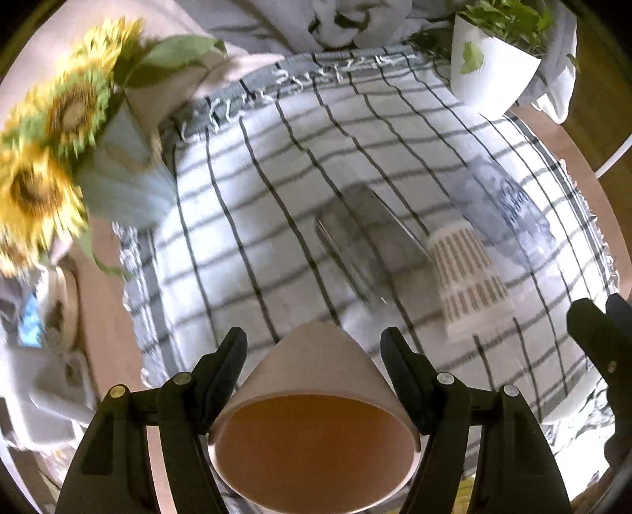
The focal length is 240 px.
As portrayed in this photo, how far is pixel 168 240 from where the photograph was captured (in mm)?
272

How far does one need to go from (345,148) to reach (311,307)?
0.630 feet

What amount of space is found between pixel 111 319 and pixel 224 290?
8.56 inches

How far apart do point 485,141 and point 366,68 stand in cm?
22.6

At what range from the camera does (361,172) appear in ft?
0.845

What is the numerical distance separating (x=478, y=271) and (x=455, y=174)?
0.150m

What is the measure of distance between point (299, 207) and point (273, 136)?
0.122m

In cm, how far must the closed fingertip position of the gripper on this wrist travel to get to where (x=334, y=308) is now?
9.7

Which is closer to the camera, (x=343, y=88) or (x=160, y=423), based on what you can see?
(x=160, y=423)

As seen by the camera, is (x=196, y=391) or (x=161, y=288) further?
(x=161, y=288)

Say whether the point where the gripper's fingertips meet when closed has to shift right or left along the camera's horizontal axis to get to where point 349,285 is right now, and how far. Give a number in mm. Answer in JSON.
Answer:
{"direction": "right", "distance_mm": 35}

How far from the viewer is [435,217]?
0.763ft

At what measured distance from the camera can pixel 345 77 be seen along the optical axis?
30.0 cm

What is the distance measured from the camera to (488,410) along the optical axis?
0.054 meters

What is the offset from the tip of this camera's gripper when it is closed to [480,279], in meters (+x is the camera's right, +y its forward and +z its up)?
(0.129, 0.024, 0.026)

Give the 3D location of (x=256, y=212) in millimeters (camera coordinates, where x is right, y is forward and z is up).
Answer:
(-64, 263, 62)

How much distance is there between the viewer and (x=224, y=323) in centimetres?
23.5

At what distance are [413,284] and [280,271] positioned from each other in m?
0.131

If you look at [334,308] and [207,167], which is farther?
[207,167]

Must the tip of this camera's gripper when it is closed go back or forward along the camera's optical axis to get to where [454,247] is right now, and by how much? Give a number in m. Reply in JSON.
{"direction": "forward", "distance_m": 0.044}

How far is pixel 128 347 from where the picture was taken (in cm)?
25.0

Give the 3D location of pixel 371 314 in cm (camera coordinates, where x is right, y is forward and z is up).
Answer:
(5.4, 21.9, -4.3)

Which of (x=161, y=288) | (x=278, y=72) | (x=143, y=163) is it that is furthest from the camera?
(x=278, y=72)

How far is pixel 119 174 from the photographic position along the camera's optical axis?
0.581 ft

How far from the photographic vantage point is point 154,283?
0.260m

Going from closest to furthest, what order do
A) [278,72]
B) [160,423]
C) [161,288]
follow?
[160,423] → [161,288] → [278,72]

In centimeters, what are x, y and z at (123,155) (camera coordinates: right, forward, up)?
(-19.2, 17.0, 11.4)
